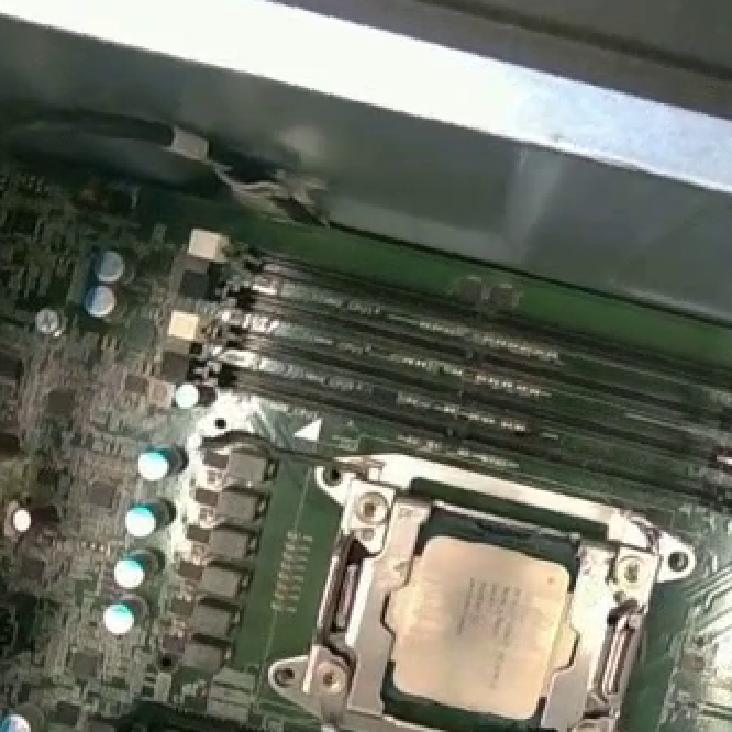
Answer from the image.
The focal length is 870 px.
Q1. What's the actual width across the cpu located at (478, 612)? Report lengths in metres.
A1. 0.045 m

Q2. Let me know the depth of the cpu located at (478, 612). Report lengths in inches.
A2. The cpu located at (478, 612) sits about 8.8 in away.

